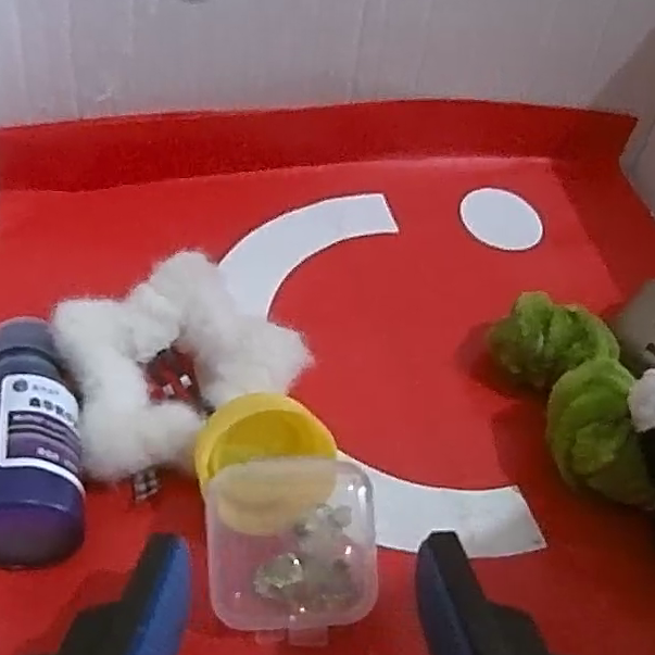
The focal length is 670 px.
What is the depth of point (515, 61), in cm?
22.0
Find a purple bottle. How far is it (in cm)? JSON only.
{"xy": [20, 444], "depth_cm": 12.6}
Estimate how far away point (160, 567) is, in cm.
10.6
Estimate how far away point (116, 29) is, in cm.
17.9
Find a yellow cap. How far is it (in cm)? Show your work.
Location: (255, 425)
Opposite edges: (195, 446), (319, 419)
Apparent size = √((319 − 195)² + (446 − 419)²) = 127 px
True size ≈ 2.7 cm
Distance from the camera = focal length × true size / apparent size = 670 × 2.7 / 127 = 14.2 cm
